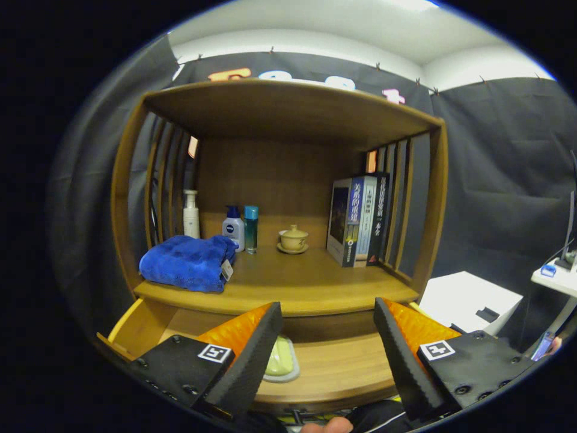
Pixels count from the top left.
depth reading for the white pump bottle near [191, 214] ... 512 mm
est. distance the blue-capped white bottle near [233, 228] to the saucer near [290, 252] ... 177 mm
nearer the camera, the saucer near [290, 252] or pixel [352, 131] ... Pixel [352, 131]
farther object (the folded blue towel near [189, 263] | the open drawer near [336, 367]) ... The folded blue towel
